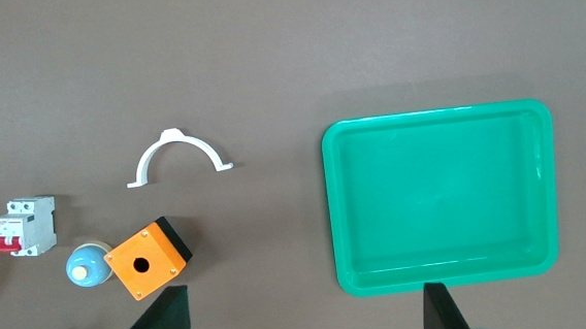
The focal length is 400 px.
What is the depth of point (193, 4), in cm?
56.2
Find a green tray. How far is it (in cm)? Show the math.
Position in the image: (441, 195)
Edge pixels: (329, 211), (554, 185)
Span in the image = sqrt((554 - 329)**2 + (211 - 185)**2) = 226 px
Physical span ~ 33.7 cm
Distance from the camera = focal length * physical span / span in the image = 400 * 33.7 / 226 = 59.6 cm
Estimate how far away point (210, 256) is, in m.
0.604
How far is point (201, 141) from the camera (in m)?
0.572
